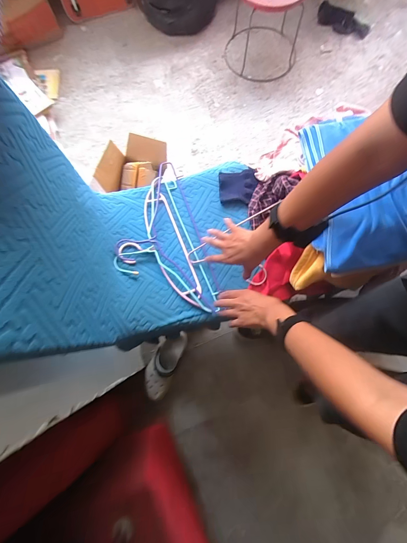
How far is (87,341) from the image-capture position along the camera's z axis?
398 millimetres

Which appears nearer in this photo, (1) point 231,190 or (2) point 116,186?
(1) point 231,190

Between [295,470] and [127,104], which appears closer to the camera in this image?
[295,470]

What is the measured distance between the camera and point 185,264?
0.682 metres

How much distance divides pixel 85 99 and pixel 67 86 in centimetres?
11.4

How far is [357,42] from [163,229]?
1629mm

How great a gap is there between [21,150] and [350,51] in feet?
5.835

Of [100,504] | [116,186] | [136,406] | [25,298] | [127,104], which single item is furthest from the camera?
[127,104]

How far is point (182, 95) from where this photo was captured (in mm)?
1358

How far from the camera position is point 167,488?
74.0 cm

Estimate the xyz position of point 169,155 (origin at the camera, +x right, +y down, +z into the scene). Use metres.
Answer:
(-0.163, -0.553, 1.257)

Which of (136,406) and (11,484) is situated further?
(136,406)

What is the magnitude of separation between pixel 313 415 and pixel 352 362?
0.838 m

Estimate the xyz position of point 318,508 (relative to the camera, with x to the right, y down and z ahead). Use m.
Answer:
(0.432, 0.891, 0.995)

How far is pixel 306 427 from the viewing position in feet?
3.310

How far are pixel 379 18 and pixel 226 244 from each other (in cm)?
186.9

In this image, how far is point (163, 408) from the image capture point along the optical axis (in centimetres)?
98.2

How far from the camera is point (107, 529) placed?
0.574 meters

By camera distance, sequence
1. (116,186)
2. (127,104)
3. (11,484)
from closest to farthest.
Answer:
(11,484), (116,186), (127,104)

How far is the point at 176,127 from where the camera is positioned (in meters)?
1.301

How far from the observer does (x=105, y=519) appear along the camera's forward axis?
1.917 ft

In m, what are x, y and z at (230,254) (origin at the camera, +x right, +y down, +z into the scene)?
(0.056, -0.036, 0.551)

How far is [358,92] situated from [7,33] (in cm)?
171.3
